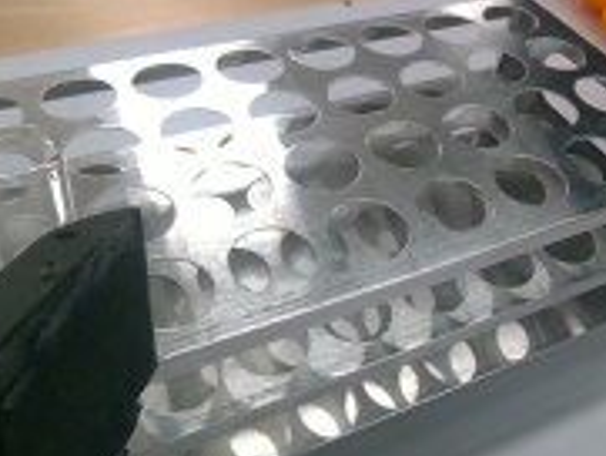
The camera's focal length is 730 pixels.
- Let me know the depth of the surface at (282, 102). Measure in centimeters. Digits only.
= 19.8
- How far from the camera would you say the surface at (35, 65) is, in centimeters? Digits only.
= 33.4
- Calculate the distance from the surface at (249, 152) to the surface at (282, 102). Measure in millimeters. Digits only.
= 24
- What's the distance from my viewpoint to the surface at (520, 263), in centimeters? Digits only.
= 19.8
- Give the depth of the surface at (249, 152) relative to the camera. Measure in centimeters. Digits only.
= 18.2
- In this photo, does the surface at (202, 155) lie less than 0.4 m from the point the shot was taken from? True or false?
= True
